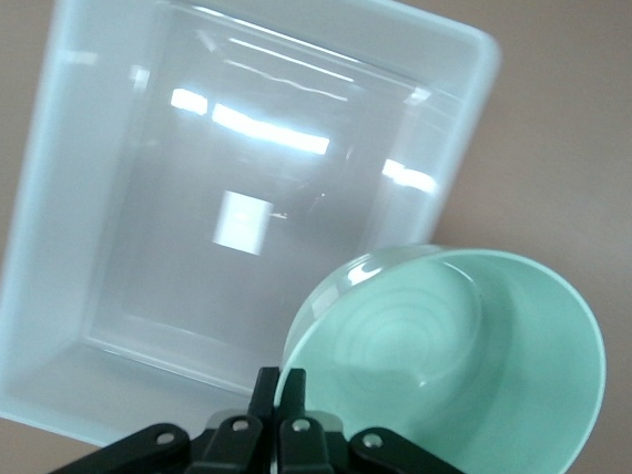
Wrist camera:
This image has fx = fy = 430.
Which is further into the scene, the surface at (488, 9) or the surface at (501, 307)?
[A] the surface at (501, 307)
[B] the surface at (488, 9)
B
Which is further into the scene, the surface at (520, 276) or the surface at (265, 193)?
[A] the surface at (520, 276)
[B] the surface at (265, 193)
B
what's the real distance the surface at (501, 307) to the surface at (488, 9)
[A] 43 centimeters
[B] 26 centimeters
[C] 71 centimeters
B
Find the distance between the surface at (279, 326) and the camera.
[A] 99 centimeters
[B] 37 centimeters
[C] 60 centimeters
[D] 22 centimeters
B
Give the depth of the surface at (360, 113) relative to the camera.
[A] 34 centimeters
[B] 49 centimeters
A
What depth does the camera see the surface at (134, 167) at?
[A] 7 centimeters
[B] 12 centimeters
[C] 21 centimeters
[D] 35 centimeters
D
